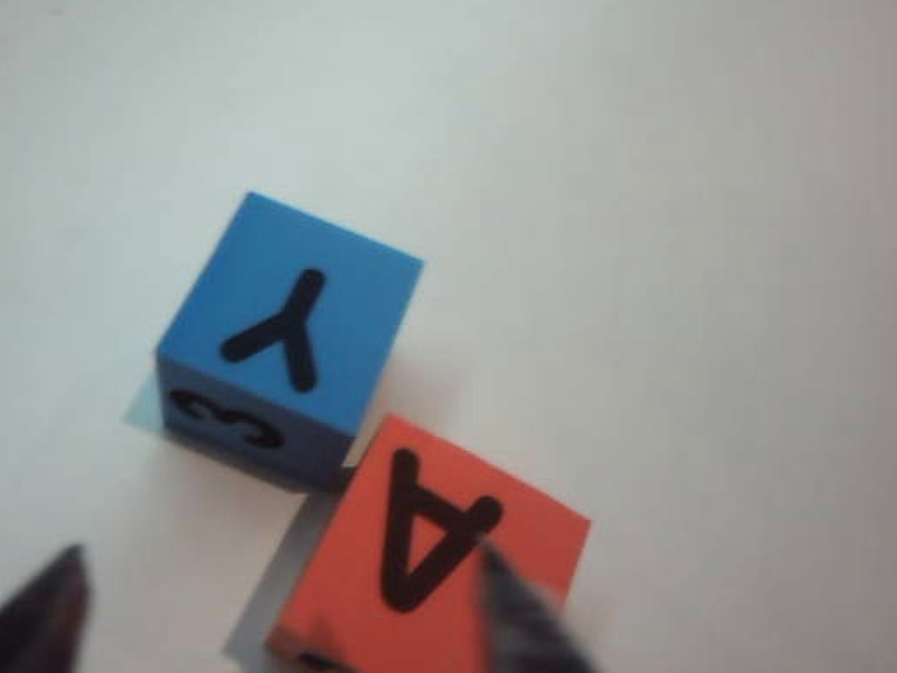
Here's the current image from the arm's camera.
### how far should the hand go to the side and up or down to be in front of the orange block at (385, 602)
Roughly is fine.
1 cm to the right / 6 cm down.

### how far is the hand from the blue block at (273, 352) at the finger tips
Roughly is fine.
Roughly 9 cm.

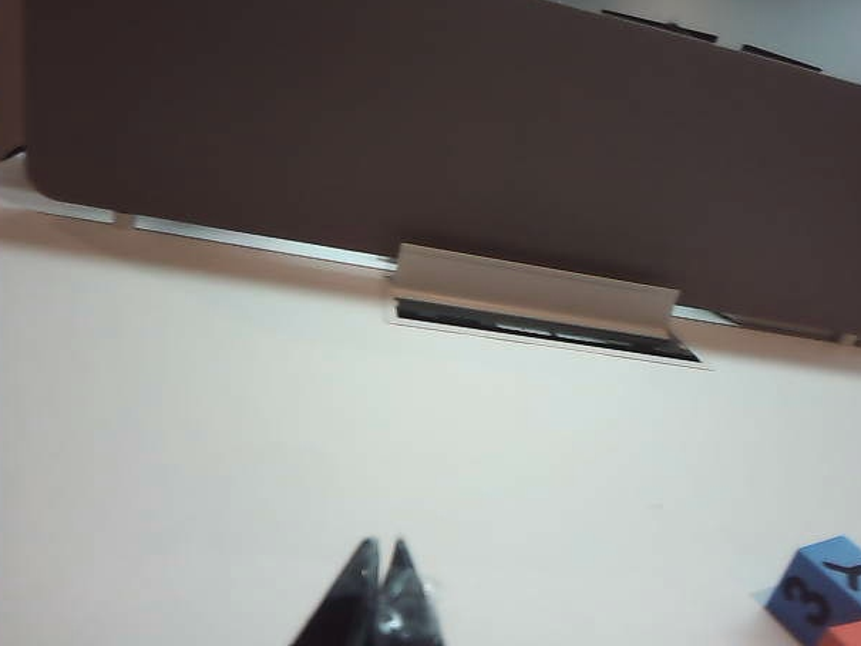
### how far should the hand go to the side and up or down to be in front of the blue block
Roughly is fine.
24 cm to the right / 25 cm down.

